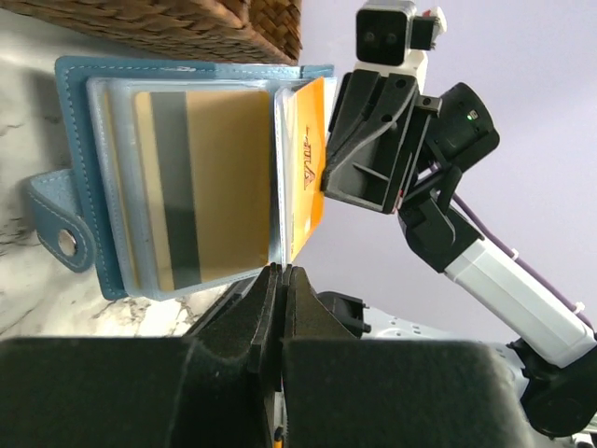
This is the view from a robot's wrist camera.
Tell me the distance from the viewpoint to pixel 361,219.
0.729 meters
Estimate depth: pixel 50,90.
0.149 meters
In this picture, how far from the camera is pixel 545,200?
0.670 meters
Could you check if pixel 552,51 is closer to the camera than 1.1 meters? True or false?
True
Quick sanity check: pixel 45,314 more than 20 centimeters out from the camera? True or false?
False
